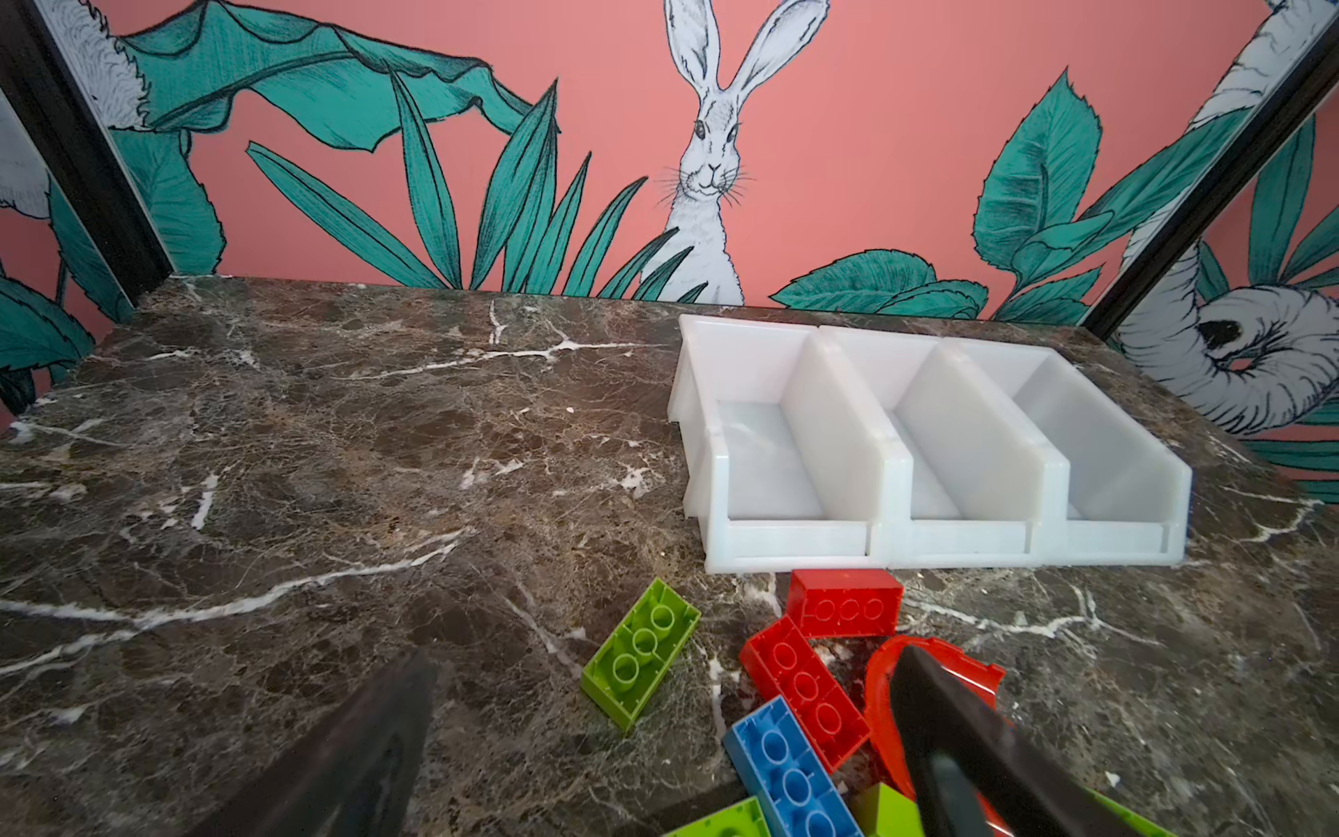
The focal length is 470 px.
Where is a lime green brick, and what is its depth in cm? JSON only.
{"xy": [630, 664], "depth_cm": 24.1}
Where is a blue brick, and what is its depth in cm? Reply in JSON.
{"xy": [783, 774], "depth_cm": 21.5}
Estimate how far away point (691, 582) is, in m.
0.299
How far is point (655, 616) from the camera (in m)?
0.263
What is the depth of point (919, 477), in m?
0.401
